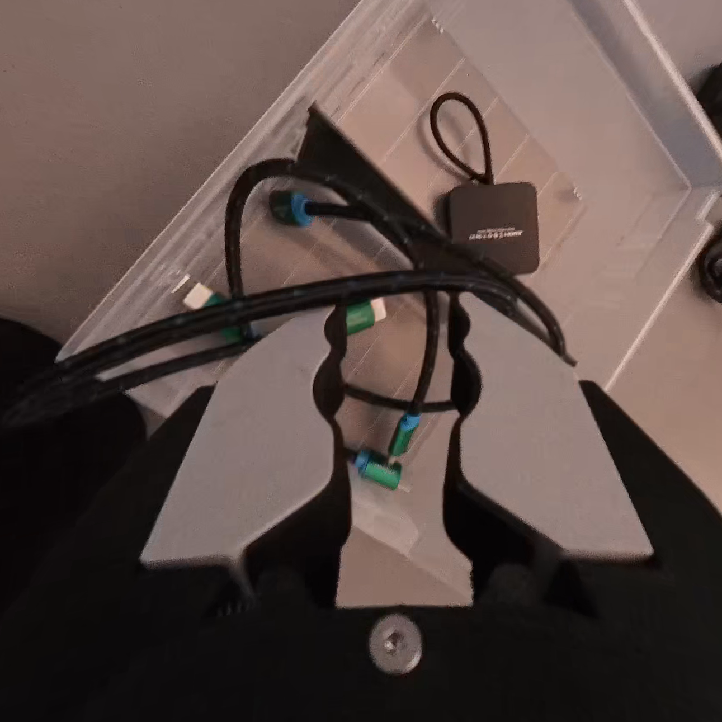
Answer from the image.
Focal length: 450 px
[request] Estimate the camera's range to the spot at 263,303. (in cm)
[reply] The camera is 11.8 cm from the spot at 263,303.
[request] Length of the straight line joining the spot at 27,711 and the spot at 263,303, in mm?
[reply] It's about 83 mm.
